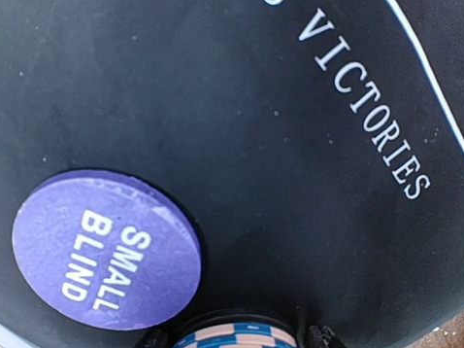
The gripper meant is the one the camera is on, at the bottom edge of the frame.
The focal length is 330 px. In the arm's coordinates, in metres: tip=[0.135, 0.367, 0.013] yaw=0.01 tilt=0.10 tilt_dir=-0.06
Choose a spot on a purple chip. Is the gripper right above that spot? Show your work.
Purple chip: at (108, 250)
Spot straight below the gripper: (237, 341)
Offset right in the image ~ -0.029 m
Offset up in the image ~ 0.043 m
Image right, in the arm's axes = (cos(yaw), sin(yaw)) = (cos(0.01), sin(0.01)) = (1.000, 0.010)
Image up, in the arm's axes = (-sin(yaw), cos(yaw)) = (-0.010, 1.000)
Move = offset right * image right + offset up * image up = -0.029 * (1.000, 0.010) + 0.043 * (-0.010, 1.000) = (-0.029, 0.043) m
New position = tip + move = (0.135, 0.367) + (-0.029, 0.043) = (0.106, 0.410) m
Distance to move = sqrt((-0.029)**2 + 0.043**2) = 0.052 m
Lined up (within 0.02 m)? 0.052 >= 0.02, so no
